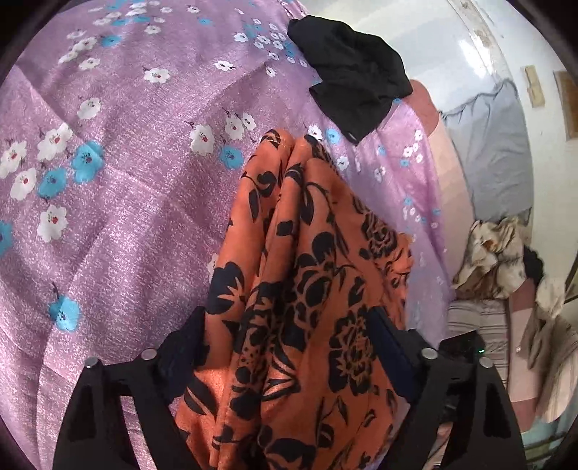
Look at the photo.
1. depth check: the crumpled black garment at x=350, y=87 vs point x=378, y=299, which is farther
the crumpled black garment at x=350, y=87
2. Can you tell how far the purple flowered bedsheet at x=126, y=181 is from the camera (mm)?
approximately 96mm
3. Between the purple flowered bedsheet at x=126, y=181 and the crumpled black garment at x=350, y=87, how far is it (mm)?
approximately 331mm
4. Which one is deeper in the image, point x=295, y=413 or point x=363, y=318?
point x=363, y=318
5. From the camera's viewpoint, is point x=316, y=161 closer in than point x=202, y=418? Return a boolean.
false
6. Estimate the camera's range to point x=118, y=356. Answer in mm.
approximately 74mm
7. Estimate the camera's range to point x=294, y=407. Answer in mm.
approximately 82mm
